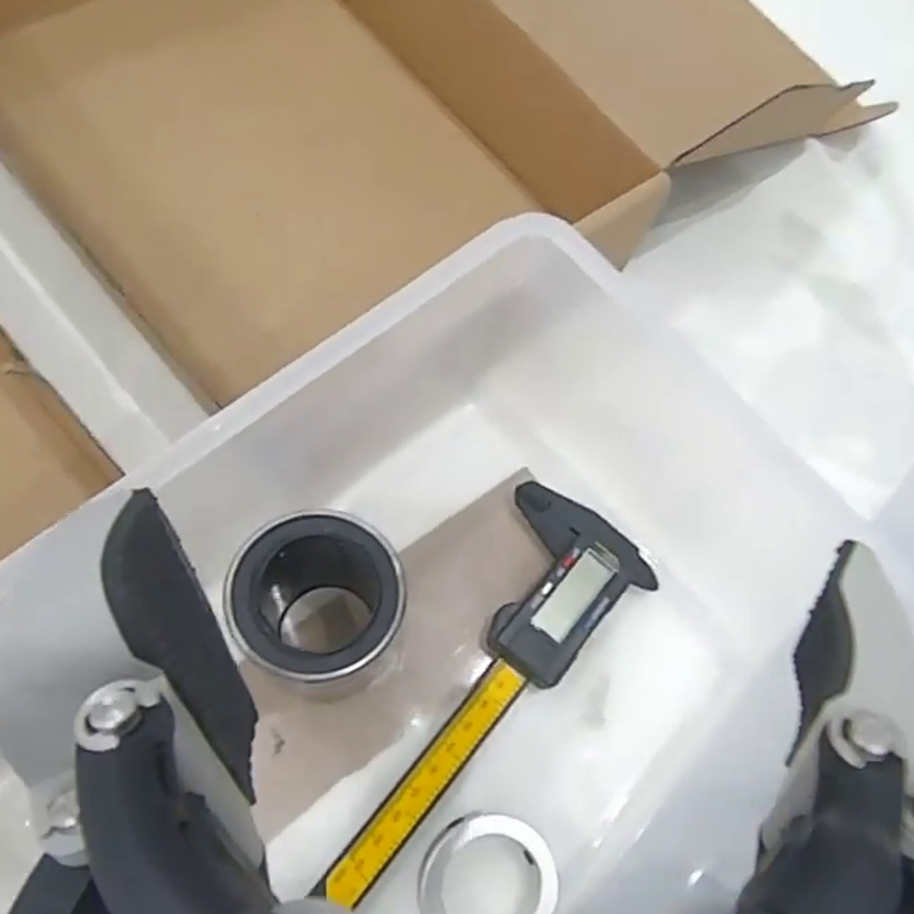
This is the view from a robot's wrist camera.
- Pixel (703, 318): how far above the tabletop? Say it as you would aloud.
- Zero millimetres.
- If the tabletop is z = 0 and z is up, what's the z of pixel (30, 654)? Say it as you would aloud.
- One hundred seventy millimetres.
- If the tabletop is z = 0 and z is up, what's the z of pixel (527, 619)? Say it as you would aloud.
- Sixteen millimetres.
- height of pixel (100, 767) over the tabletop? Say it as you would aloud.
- One hundred seventy-eight millimetres.
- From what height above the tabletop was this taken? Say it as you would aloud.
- Two hundred seventy-three millimetres.
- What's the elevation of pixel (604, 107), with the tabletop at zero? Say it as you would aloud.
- Sixty-seven millimetres.
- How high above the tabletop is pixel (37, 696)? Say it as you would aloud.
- One hundred sixty-eight millimetres.
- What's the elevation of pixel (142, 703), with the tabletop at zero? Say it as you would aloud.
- One hundred seventy-three millimetres.
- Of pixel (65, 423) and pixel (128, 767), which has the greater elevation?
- Pixel (128, 767).
